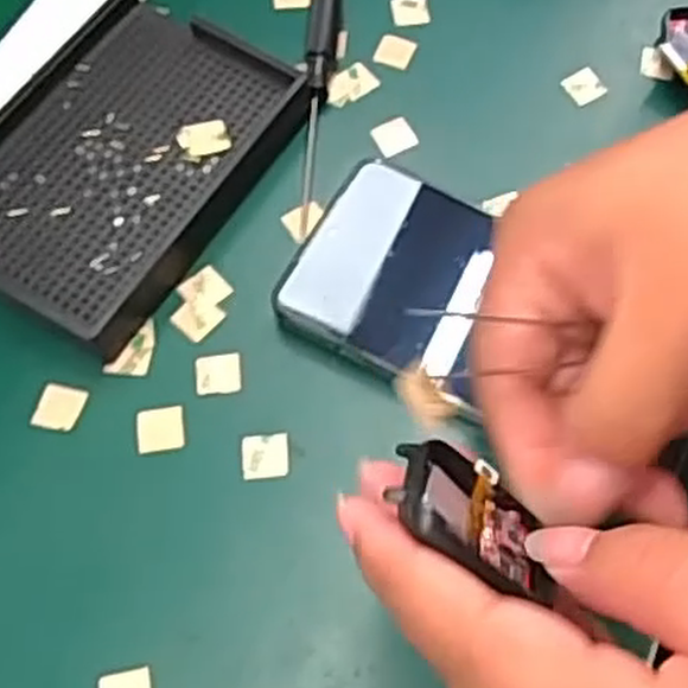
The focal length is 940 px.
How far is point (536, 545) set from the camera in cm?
22.4

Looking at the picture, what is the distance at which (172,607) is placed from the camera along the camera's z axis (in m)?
0.33

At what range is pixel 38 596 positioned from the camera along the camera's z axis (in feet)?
1.09

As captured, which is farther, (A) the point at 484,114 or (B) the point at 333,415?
(A) the point at 484,114

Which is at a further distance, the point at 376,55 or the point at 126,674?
the point at 376,55

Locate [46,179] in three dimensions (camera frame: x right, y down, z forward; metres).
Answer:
(-0.112, -0.063, 0.382)

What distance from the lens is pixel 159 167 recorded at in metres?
0.38

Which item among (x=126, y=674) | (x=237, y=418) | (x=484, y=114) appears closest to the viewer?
(x=126, y=674)

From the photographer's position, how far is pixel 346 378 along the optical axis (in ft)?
1.17

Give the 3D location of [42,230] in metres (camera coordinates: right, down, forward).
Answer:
(-0.111, -0.043, 0.374)

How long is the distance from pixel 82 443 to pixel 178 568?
0.06 metres

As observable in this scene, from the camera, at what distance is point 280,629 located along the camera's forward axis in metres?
0.32

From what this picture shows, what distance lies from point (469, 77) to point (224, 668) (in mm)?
261

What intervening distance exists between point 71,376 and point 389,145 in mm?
154

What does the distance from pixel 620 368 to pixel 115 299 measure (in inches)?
8.19

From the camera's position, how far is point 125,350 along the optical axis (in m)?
0.37

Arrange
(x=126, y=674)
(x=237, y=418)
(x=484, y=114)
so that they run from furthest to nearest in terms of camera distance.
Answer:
(x=484, y=114)
(x=237, y=418)
(x=126, y=674)

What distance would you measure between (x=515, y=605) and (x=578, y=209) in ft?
0.34

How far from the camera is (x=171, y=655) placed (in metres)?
0.32

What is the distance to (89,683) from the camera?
322 millimetres

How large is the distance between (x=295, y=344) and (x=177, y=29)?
15.3cm

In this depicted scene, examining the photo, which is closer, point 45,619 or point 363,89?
point 45,619

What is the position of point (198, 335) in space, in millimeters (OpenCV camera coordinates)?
(-53, -4, 367)
